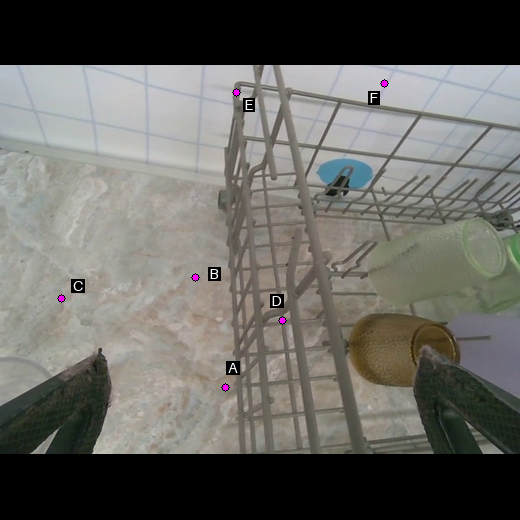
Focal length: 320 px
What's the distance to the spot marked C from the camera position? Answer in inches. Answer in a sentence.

Its depth is about 13.4 in.

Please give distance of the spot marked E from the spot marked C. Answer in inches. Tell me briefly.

11.2 in

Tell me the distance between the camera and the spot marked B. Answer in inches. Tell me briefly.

About 15.2 in.

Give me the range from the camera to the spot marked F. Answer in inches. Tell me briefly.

Roughly 15.2 in.

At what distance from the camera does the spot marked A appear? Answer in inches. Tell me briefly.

Maybe 12.9 in.

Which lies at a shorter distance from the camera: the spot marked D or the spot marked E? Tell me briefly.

Going with the spot marked E.

